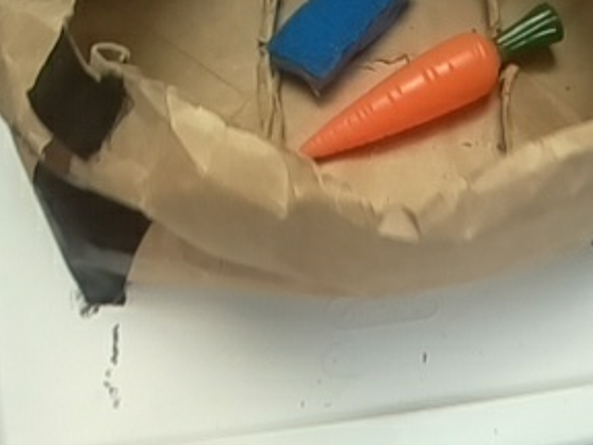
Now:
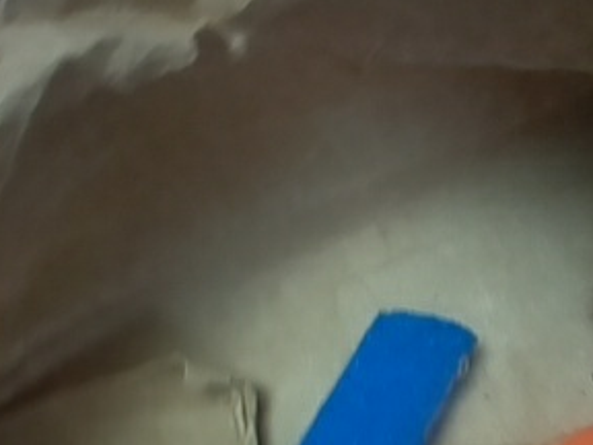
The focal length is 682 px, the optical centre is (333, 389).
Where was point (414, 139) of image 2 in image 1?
out of view
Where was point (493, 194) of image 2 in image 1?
out of view
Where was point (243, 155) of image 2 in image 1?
out of view
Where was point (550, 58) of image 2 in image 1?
out of view
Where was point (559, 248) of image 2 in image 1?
out of view
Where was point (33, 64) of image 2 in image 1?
out of view
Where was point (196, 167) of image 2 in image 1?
out of view
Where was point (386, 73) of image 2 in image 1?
out of view
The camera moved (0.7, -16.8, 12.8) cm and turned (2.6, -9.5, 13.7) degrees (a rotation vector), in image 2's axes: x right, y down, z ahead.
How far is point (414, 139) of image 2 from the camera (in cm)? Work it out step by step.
Match in image 1: out of view, so can't triangulate
Depth by eye ≈ 18.2 cm
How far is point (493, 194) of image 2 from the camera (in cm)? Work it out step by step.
Match in image 1: out of view, so can't triangulate
Depth by eye ≈ 18.8 cm
